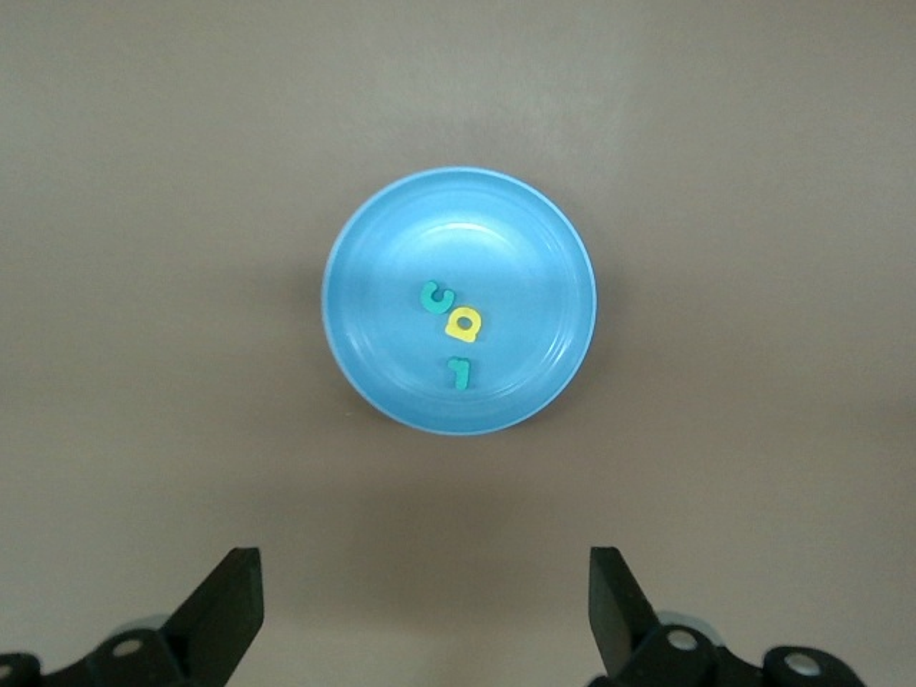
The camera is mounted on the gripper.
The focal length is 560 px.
Q: What's the distance between the gripper's fingertips and the blue plate located at (551, 238)? Answer in a sentence.
A: The distance from the fingertips to the blue plate located at (551, 238) is 28.8 centimetres.
